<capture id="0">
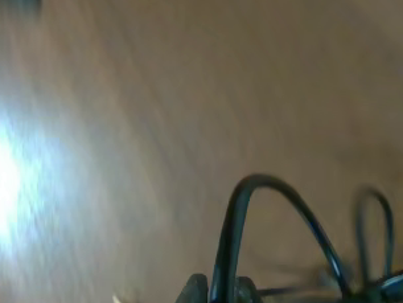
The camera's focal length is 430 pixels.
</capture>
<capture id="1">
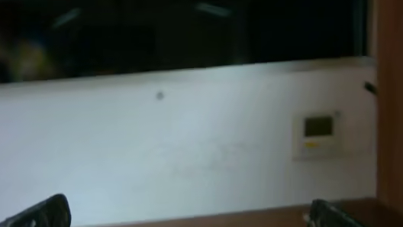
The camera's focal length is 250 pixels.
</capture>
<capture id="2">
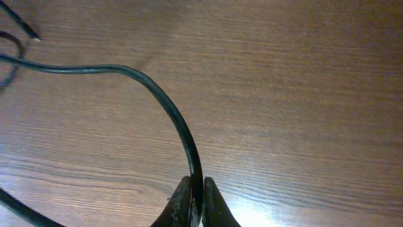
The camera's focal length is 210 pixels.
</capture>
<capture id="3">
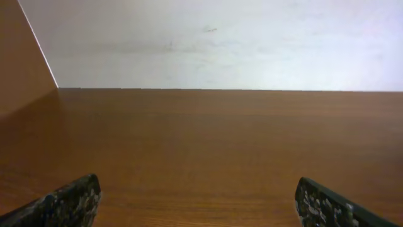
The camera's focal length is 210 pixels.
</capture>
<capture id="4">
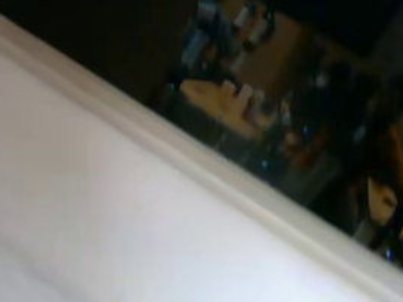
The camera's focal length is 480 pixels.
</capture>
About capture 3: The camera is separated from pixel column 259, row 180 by 0.32 meters.
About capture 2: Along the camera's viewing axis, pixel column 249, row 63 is 0.26 meters out.
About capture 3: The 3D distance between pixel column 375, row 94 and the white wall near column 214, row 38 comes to 0.48 meters.
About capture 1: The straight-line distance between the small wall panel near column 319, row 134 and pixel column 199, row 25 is 0.43 meters.
